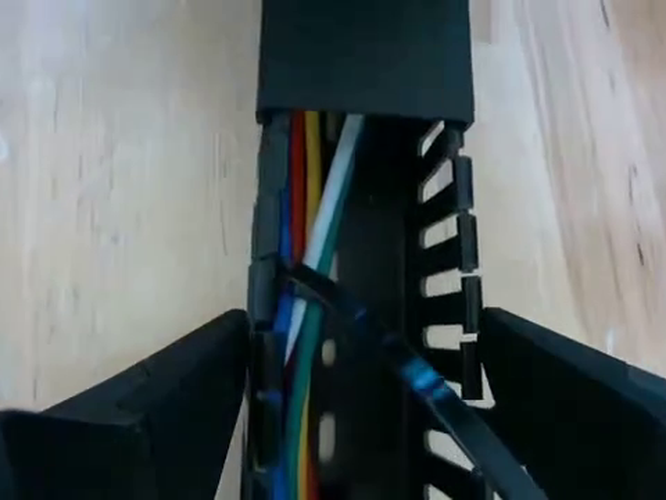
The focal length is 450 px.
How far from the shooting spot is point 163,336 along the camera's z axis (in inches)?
5.00

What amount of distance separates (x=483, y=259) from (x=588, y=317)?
44 millimetres

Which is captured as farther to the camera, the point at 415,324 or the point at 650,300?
the point at 650,300

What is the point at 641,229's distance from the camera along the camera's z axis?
173 millimetres

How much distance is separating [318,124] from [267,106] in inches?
0.66

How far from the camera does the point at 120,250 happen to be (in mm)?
128

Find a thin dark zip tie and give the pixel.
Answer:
[344, 313]

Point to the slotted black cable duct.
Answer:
(423, 346)

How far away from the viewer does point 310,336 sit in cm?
10.6

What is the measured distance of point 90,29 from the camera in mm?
137

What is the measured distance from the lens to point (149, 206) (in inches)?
5.22

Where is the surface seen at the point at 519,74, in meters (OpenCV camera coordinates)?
(0.070, -0.066, 0.172)

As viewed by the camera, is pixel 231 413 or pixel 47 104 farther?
pixel 47 104

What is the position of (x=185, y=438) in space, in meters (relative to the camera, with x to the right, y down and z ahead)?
(-0.023, 0.029, 0.069)

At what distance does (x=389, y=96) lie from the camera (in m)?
0.105

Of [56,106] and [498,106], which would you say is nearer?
[56,106]

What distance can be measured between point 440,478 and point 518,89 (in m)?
0.138

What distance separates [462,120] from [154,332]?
100 millimetres

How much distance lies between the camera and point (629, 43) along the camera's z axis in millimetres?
187
